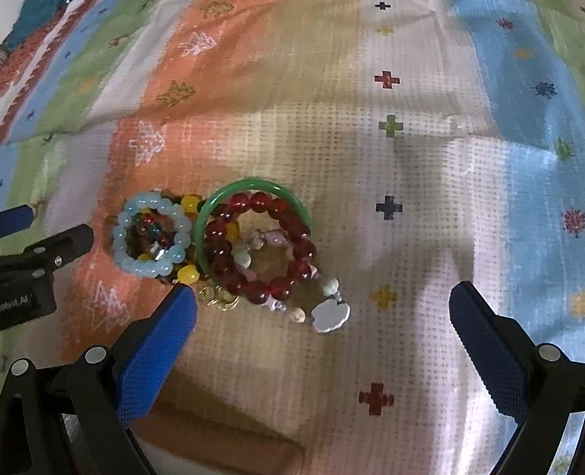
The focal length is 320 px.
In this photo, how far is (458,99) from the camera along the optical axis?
204mm

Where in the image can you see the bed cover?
(433, 121)

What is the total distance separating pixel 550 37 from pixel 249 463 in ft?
1.47

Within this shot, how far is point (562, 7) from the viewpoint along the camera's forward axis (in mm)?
224

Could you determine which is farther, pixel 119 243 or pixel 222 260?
pixel 119 243

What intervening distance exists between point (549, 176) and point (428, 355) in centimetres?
15.3

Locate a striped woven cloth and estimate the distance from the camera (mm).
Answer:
(433, 152), 185 mm

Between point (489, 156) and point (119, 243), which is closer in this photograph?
point (489, 156)

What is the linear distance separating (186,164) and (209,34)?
6.43 inches

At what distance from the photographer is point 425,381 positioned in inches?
5.96

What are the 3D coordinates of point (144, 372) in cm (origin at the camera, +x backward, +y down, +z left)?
(-7.9, 3.9, 4.3)

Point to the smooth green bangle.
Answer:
(255,186)

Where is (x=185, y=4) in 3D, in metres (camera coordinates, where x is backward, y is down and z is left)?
(-0.309, -0.286, 0.146)

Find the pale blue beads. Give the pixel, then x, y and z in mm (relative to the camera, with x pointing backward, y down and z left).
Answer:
(150, 204), at (-215, -21, 104)

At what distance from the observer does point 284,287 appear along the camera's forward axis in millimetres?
167

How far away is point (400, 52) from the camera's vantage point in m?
0.23

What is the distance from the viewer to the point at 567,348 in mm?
140

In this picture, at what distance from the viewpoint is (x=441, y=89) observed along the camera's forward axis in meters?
0.21

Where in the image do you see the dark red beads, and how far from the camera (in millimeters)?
(300, 248), 176 millimeters

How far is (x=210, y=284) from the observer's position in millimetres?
199

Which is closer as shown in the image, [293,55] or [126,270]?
[126,270]

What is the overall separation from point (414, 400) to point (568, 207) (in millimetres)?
168
